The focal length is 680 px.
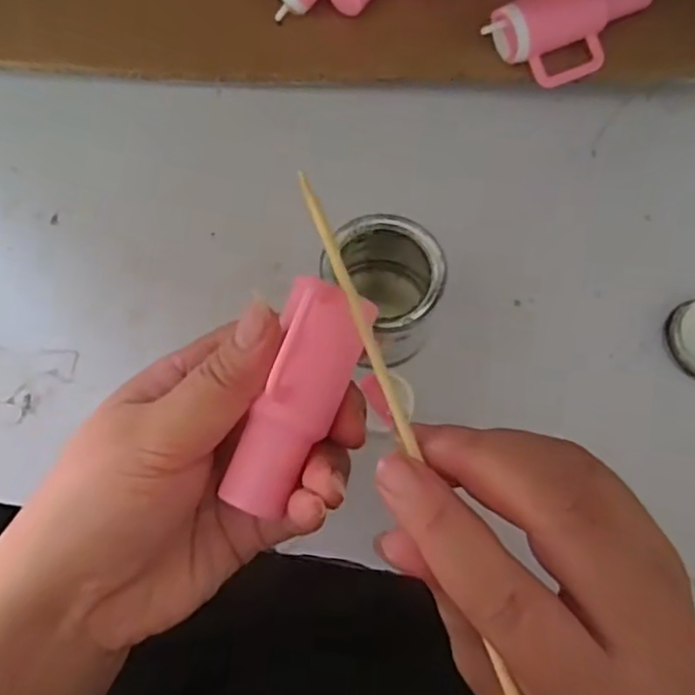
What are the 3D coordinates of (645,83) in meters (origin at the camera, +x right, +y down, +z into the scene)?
(0.159, -0.141, 0.358)

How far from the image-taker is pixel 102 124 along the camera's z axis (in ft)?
1.186

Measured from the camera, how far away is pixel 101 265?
348 millimetres

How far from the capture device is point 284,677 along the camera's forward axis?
1.218 ft

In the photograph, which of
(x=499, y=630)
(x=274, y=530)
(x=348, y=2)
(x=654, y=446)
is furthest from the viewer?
(x=348, y=2)

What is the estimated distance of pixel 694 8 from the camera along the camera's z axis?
35.8cm

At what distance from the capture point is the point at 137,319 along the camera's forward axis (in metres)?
0.341

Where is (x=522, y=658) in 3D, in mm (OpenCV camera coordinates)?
(41, 73, 171)

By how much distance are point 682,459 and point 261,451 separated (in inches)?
8.22

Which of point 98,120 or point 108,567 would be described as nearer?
point 108,567

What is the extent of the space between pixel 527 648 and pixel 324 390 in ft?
0.300

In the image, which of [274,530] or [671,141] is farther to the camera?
[671,141]

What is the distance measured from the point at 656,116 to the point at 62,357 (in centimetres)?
33.6

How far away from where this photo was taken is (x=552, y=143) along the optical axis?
1.211 feet

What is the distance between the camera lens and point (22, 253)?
13.71 inches

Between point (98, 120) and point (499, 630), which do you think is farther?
point (98, 120)

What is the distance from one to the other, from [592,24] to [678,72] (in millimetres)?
54

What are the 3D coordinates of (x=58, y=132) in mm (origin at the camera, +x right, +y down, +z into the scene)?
(-158, -118, 361)

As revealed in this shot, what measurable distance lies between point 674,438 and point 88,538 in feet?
0.844

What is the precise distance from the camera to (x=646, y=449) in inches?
12.88

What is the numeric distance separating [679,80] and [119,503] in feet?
1.114

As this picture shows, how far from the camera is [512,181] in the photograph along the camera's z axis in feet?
1.238

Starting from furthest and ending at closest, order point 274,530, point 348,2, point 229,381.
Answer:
point 348,2, point 274,530, point 229,381
